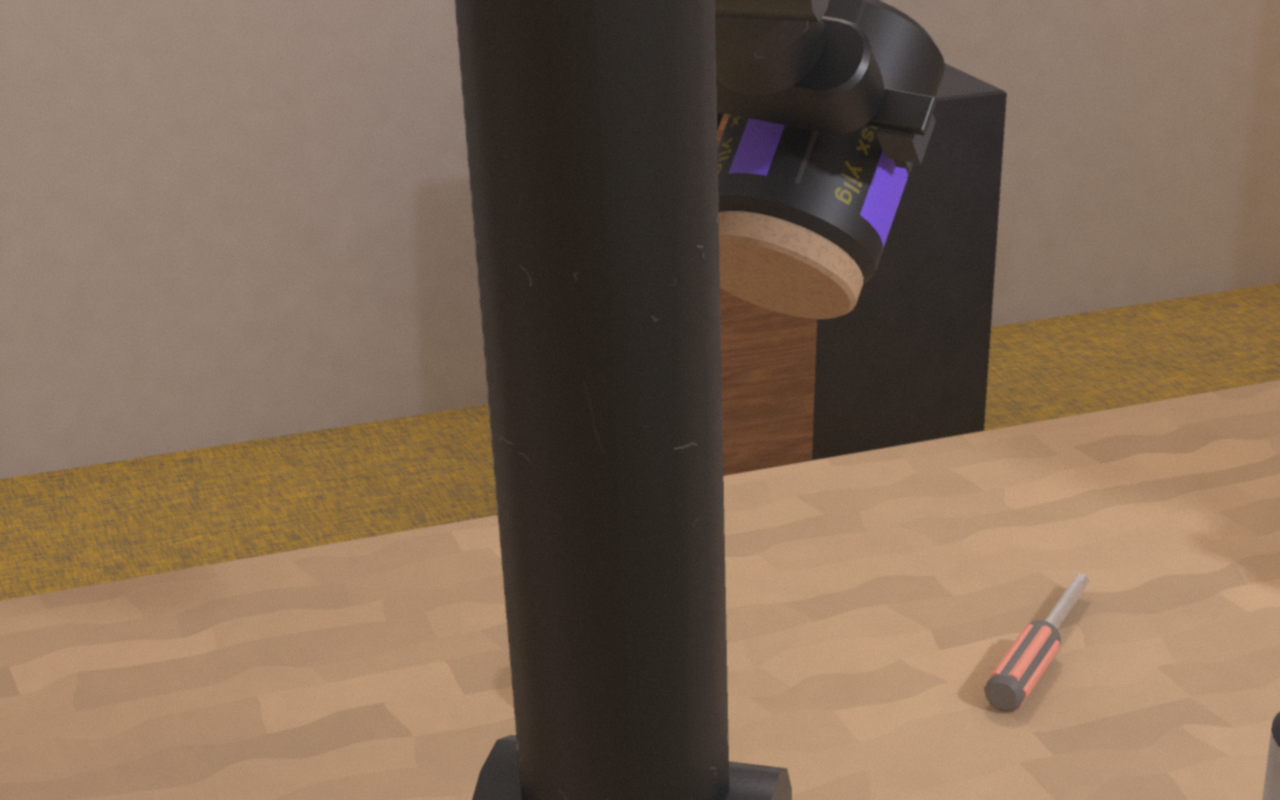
Q1. Depth to the surface at [287, 38], please. Give it in m.
A1. 3.66

Q2. Depth to the surface at [439, 59], please. Give it in m.
A2. 3.77

Q3. Depth to the screwdriver located at [1030, 654], please. Give it in m.
A3. 1.29

Q4. Depth to the surface at [845, 730], please. Give it in m.
A4. 1.26

Q5. Depth to the surface at [578, 628], please. Give it in m.
A5. 0.70

Q6. Depth to the surface at [810, 110], please. Give it in m.
A6. 1.00

Q7. Depth to the surface at [1043, 638], please. Give it in m.
A7. 1.31

Q8. Estimate how far from the lens the surface at [576, 469] is. Give it in m.
A8. 0.67

